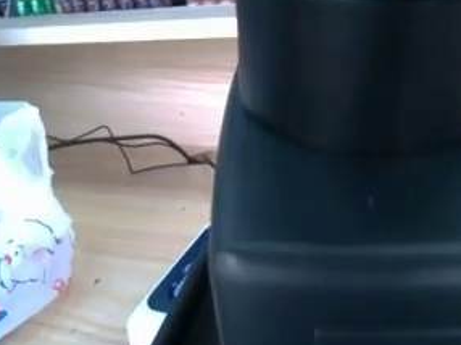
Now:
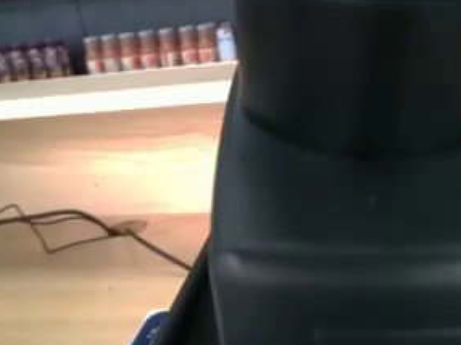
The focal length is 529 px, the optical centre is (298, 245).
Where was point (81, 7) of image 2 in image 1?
out of view
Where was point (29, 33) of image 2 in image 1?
out of view
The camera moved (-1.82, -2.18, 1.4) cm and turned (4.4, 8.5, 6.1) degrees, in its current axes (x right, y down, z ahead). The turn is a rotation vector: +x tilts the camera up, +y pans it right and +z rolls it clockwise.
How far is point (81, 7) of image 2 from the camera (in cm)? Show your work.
Match in image 1: out of view, so can't triangulate
Depth: about 183.4 cm
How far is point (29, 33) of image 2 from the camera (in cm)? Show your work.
Match in image 1: out of view, so can't triangulate
Depth: about 197.3 cm
